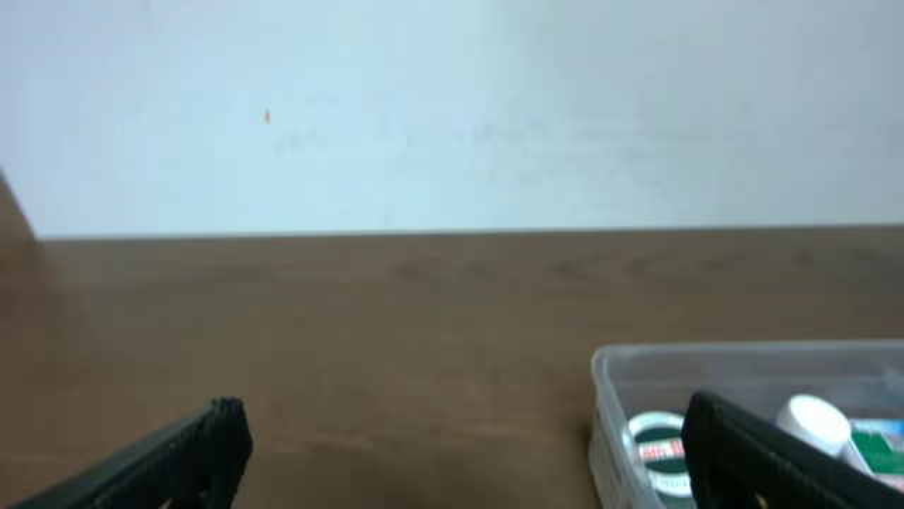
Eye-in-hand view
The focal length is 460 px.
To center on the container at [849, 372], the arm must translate right.
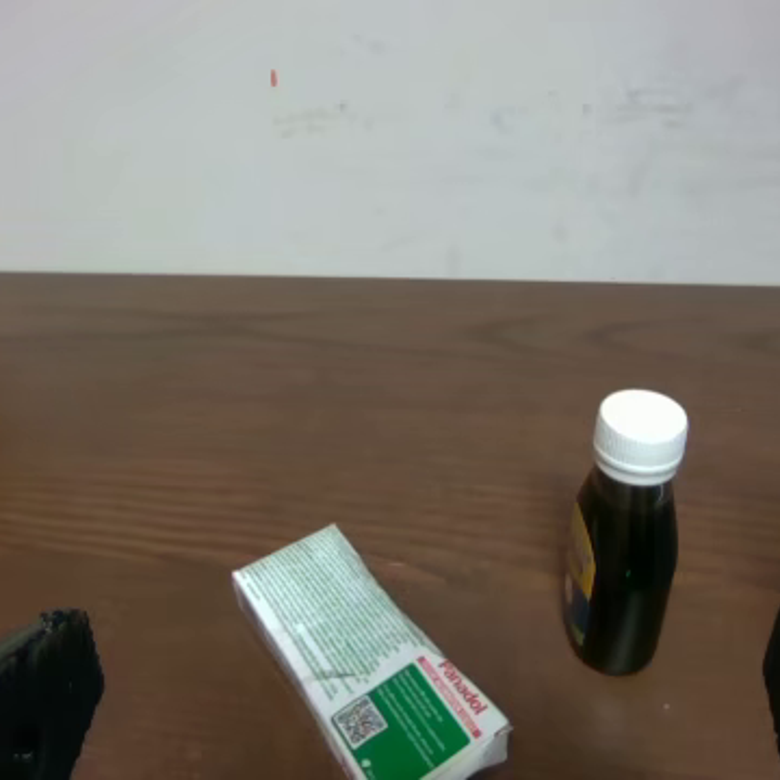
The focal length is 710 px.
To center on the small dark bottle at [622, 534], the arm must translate right.
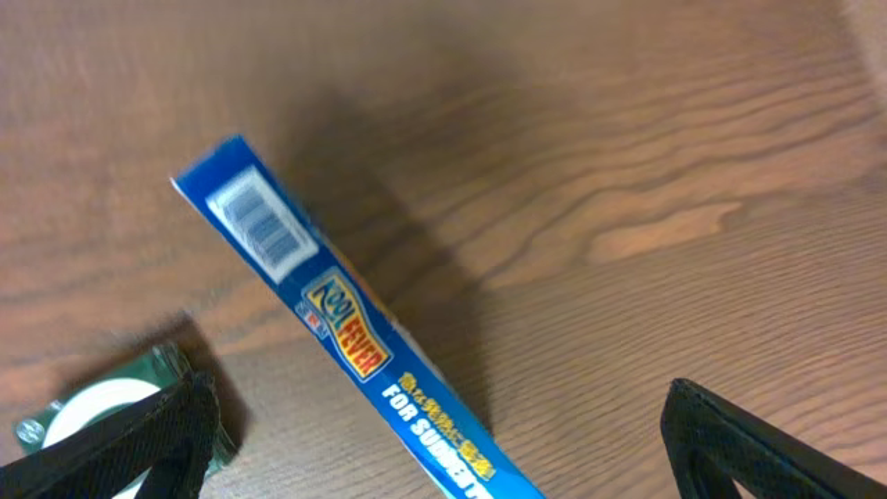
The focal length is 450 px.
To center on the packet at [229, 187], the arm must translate left.
